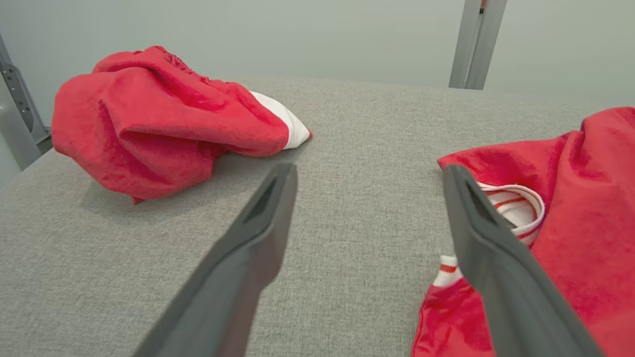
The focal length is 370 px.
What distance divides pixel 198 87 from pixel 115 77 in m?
0.055

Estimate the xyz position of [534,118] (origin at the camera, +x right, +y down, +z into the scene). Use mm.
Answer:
(236, -65, 372)

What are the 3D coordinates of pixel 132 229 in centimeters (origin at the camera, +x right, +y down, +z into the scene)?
(-12.2, 3.3, 25.9)

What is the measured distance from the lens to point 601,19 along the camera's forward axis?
0.618 meters

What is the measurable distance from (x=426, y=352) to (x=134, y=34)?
0.827 meters

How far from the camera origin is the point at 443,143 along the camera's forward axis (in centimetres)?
32.5

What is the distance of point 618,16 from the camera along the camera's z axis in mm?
610

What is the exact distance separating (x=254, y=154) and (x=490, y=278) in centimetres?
23.5

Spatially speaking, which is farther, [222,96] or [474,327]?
[222,96]

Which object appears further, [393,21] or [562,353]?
[393,21]

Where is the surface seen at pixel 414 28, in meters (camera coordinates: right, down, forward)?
(0.189, -0.295, 0.686)

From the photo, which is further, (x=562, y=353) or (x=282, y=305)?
(x=282, y=305)

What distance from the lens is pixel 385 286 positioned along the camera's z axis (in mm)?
216

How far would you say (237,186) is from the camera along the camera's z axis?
0.286 m

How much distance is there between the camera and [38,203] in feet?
0.956

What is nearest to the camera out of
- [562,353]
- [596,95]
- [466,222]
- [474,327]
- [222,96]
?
[562,353]

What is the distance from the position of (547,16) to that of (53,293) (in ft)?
2.647

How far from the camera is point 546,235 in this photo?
0.194 m

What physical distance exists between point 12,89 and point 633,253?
3.637ft

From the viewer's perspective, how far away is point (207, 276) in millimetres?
74

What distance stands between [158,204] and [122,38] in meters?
0.659

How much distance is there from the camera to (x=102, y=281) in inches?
9.01

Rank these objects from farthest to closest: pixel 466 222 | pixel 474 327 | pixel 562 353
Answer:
1. pixel 474 327
2. pixel 466 222
3. pixel 562 353
